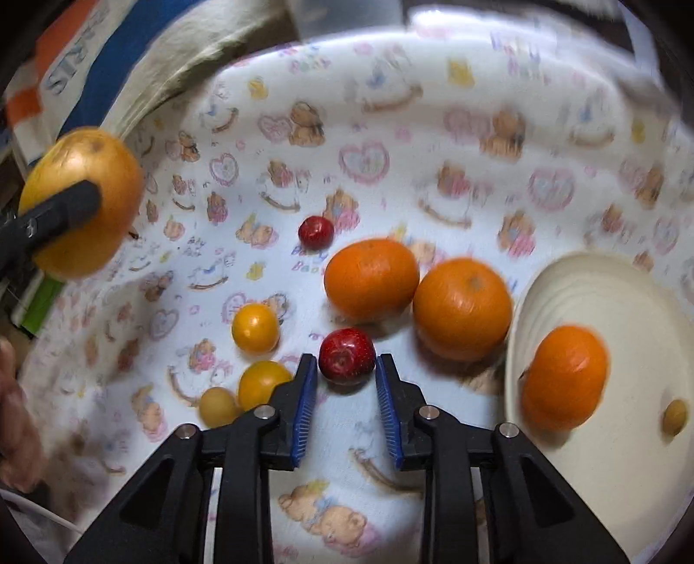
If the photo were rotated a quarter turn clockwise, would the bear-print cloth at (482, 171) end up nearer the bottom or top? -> Bottom
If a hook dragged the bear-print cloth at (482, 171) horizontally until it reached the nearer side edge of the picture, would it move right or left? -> Right
